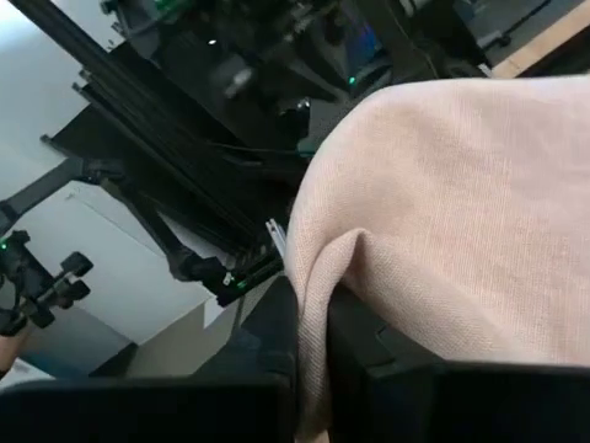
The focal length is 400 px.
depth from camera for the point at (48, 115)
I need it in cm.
290.6 cm from the camera.

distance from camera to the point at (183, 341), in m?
Close to 3.396 m.

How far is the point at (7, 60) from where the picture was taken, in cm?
Looks like 272.2 cm.

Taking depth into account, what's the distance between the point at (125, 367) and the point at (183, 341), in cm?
Around 110.0 cm, point to point.

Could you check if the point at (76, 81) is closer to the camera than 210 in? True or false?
True.

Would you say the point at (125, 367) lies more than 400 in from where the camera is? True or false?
False.

